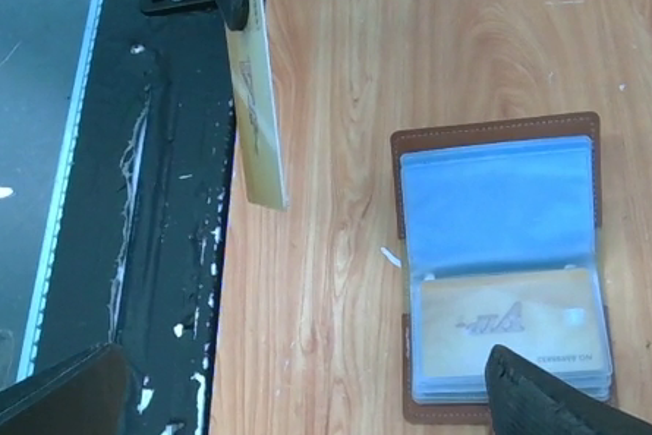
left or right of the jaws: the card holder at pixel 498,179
Easy: right.
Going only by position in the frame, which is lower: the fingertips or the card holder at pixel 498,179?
In the frame, the fingertips appear lower than the card holder at pixel 498,179.
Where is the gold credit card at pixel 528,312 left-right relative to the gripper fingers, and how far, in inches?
Should be 4.3 inches right.
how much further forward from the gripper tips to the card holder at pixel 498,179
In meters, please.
0.164 meters in the pointing direction.
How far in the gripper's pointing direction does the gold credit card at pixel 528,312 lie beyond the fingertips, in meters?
Estimated 0.110 meters.
